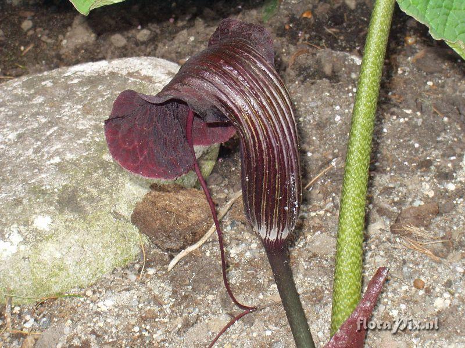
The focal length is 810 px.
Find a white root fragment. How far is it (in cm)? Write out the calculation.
Location: (206, 234)
Endpoints: (168, 271), (242, 191)
Size in pixels = sqrt((242 - 168)^2 + (271 - 191)^2) = 109 px
Actual size ≈ 7.0 cm
Distance = focal length * actual size / size in pixels = 810 * 7.0 / 109 = 52.0 cm
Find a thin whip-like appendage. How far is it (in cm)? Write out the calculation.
Location: (213, 211)
Endpoints: (189, 111), (239, 307)
Size in pixels = sqrt((239 - 189)^2 + (307 - 111)^2) = 202 px
Actual size ≈ 10.1 cm
Distance = focal length * actual size / size in pixels = 810 * 10.1 / 202 = 40.5 cm
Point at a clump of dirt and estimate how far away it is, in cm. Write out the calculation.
Location: (172, 216)
Endpoints: (131, 216), (209, 216)
Size in pixels = 209 - 131 = 78 px
Actual size ≈ 5.0 cm
Distance = focal length * actual size / size in pixels = 810 * 5.0 / 78 = 51.9 cm
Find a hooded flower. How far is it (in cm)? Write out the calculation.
Location: (220, 115)
Endpoints: (125, 90), (300, 182)
Size in pixels = sqrt((300 - 125)^2 + (182 - 90)^2) = 198 px
Actual size ≈ 9.4 cm
Distance = focal length * actual size / size in pixels = 810 * 9.4 / 198 = 38.5 cm
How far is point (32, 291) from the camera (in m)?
0.51
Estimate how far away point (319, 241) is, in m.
0.52
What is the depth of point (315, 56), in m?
0.64
